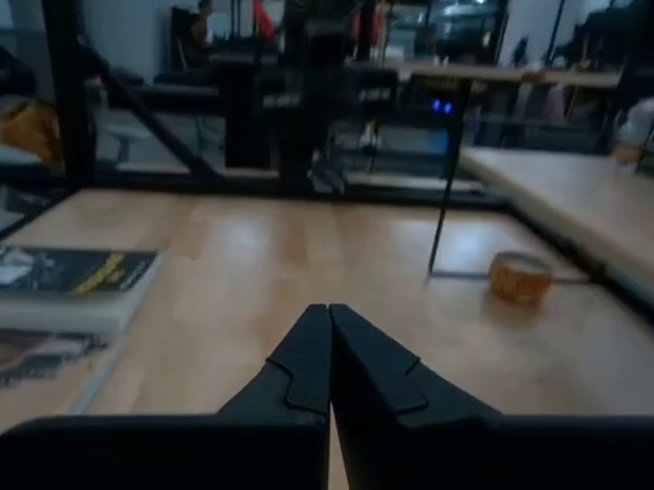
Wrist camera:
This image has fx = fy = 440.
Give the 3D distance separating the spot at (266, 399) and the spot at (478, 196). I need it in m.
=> 0.807 metres.
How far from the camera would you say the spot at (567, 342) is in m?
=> 0.431 metres.
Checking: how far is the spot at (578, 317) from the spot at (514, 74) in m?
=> 2.310 metres.
